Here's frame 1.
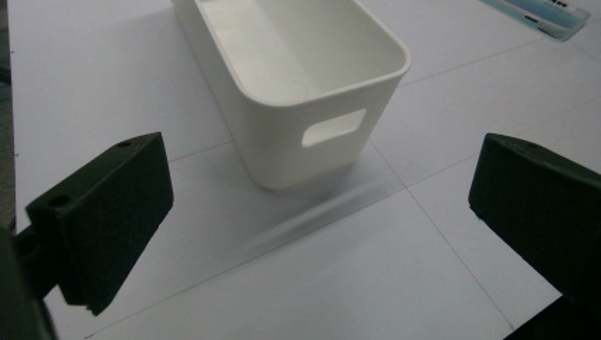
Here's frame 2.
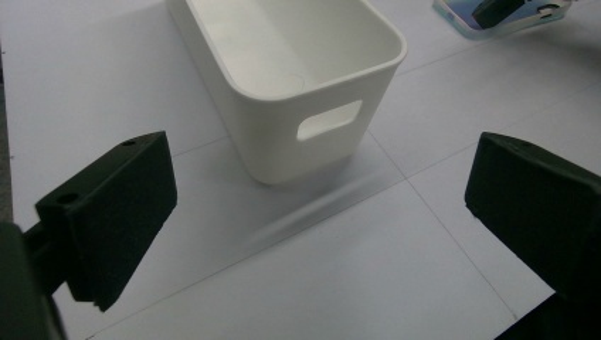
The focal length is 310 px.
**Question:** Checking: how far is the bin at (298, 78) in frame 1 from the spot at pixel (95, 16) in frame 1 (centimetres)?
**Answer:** It's about 22.2cm.

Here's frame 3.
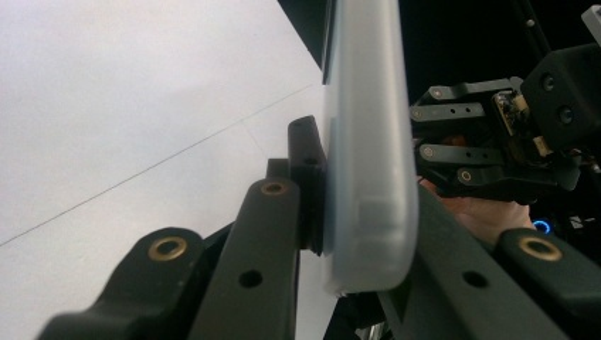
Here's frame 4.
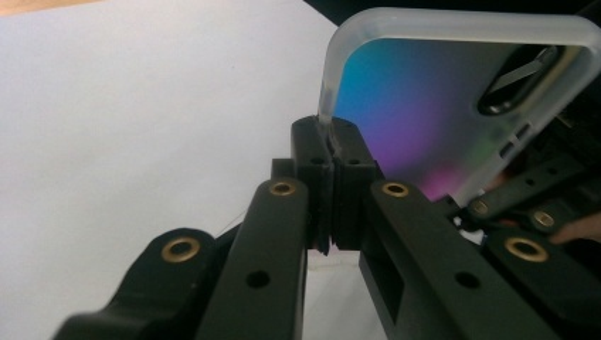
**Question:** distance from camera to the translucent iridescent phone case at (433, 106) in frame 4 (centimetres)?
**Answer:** Approximately 12.4cm.

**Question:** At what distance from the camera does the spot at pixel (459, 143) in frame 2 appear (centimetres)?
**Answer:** Looks like 24.8cm.

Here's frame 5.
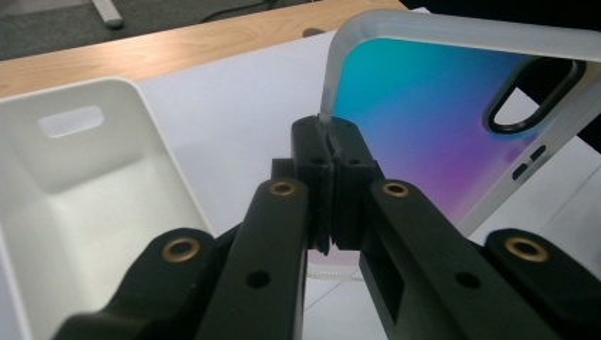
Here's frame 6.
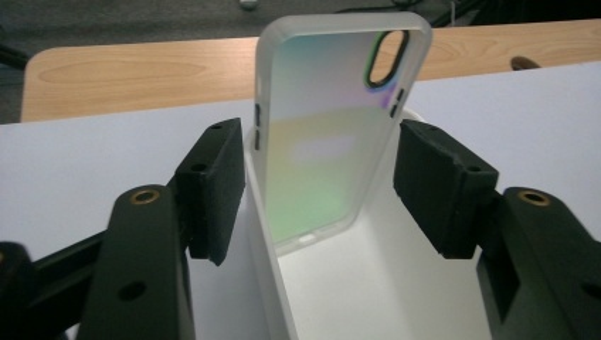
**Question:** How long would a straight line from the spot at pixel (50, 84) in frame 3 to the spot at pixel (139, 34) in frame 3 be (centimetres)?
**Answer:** I'd say 9.1cm.

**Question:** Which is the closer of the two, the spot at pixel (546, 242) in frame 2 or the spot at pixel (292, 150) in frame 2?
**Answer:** The spot at pixel (546, 242) in frame 2, by the look of it.

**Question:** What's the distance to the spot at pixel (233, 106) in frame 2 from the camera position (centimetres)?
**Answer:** Depth: 15.8cm.

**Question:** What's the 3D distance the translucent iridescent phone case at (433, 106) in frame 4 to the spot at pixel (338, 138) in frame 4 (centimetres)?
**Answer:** approx 5.0cm

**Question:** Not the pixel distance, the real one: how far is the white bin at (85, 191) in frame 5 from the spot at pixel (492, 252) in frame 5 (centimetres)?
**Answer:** Close to 30.5cm.

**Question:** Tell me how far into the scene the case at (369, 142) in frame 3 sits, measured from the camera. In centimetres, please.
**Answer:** That's 6.1cm.

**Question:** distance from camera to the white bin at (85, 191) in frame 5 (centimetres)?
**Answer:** Maybe 26.6cm.

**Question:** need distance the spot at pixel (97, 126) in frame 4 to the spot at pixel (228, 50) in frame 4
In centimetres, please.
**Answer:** They're about 18.4cm apart.

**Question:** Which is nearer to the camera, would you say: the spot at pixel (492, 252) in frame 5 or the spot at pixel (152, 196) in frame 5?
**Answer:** Looks like the spot at pixel (492, 252) in frame 5.

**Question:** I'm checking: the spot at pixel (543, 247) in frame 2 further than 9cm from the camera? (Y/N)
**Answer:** N.

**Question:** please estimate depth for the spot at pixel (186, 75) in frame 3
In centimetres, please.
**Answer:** The spot at pixel (186, 75) in frame 3 sits about 27.3cm away.

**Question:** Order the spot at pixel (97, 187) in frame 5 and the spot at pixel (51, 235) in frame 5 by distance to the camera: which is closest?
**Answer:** The spot at pixel (51, 235) in frame 5 is closer to the camera.

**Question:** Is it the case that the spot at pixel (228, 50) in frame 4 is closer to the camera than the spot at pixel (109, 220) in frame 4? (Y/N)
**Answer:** N.

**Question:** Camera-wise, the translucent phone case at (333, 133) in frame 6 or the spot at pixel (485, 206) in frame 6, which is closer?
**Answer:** The spot at pixel (485, 206) in frame 6 is closer to the camera.

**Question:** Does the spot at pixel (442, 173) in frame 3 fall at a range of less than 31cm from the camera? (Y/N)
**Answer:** Y.

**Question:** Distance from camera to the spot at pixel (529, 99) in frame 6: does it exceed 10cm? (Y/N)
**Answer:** Y.

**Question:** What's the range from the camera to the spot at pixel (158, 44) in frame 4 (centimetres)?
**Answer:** That's 34.4cm.

